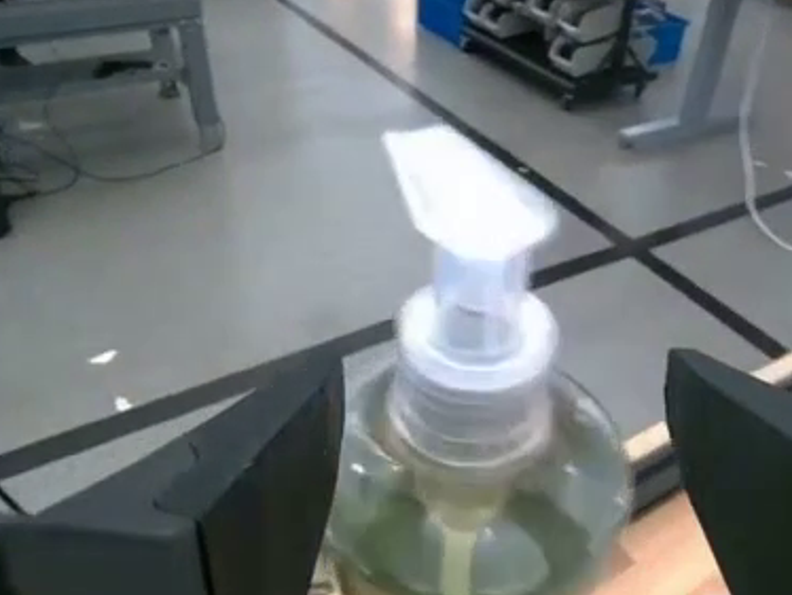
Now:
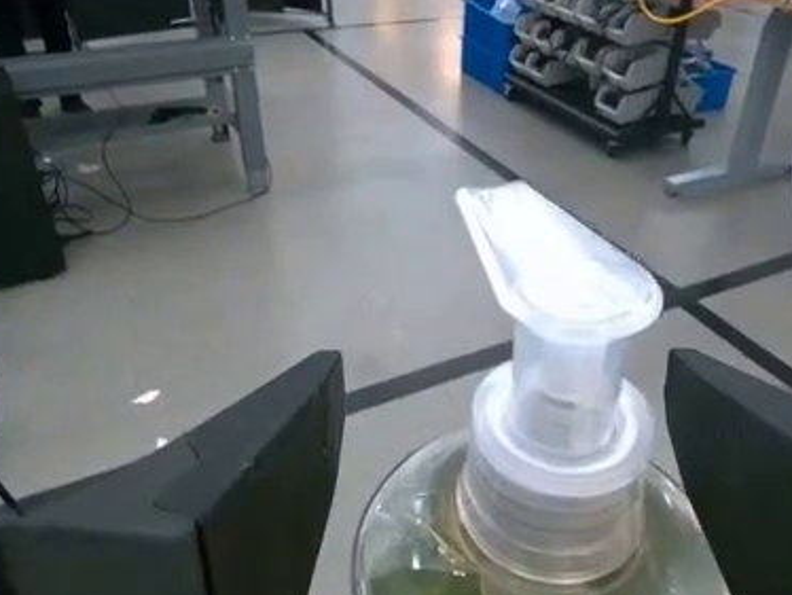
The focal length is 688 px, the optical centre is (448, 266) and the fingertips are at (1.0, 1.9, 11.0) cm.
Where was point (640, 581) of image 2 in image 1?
[548, 464]
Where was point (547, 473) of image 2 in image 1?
[463, 372]
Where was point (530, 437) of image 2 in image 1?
[449, 344]
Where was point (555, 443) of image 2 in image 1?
[470, 347]
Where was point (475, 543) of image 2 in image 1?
[408, 442]
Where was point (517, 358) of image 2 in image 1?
[438, 279]
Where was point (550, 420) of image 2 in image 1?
[465, 328]
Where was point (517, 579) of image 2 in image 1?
[444, 467]
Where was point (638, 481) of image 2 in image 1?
[544, 380]
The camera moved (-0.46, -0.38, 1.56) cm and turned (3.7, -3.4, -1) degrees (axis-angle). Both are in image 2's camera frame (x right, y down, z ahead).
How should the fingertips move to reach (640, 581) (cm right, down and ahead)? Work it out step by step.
In image 1: (548, 464)
Lens distortion: small
Without the rotation = (548, 464) rotated by (-3.7, 3.4, 1) degrees = (589, 518)
Disparity in y = 518 - 581 = -63 px
Pixels from centre = 518 - 266 = 252 px
Depth = (focal length × move down - pixels from centre × move ahead) / disparity = (688 × (-0.38) - 252 × 1.56) / (-63) = (-261.44 - 393.12) / (-63) = -654.56 / (-63) = 10.4 cm
Right of the camera = (x - centre x) × depth / focal length = (640 - 448) × 10.4 / 688 = 2.9 cm
Down from the camera = (y - centre y) × depth / focal length = (581 - 266) × 10.4 / 688 = 4.8 cm
Offset = (right, down, depth) - fingertips = (2.9, 4.8, 10.4) - (1.0, 1.9, 11.0) = (1.9, 2.9, -0.6) cm
If I closed now, would that point be between the fingertips? no
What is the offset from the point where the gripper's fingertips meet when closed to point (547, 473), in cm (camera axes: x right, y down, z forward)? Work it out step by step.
In image 1: (463, 372)
Lens distortion: small
Without the rotation = (463, 372) rotated by (-3.7, 3.4, 1) degrees = (502, 419)
Disparity in y = 419 - 473 = -54 px
Pixels from centre = 419 - 266 = 153 px
Depth = (focal length × move down - pixels from centre × move ahead) / disparity = (688 × (-0.38) - 153 × 1.56) / (-54) = (-261.44 - 238.68) / (-54) = -500.12 / (-54) = 9.3 cm
Right of the camera = (x - centre x) × depth / focal length = (547 - 448) × 9.3 / 688 = 1.3 cm
Down from the camera = (y - centre y) × depth / focal length = (473 - 266) × 9.3 / 688 = 2.8 cm
Offset = (right, down, depth) - fingertips = (1.3, 2.8, 9.3) - (1.0, 1.9, 11.0) = (0.3, 0.9, -1.7) cm
If I closed now, would that point be between the fingertips? yes
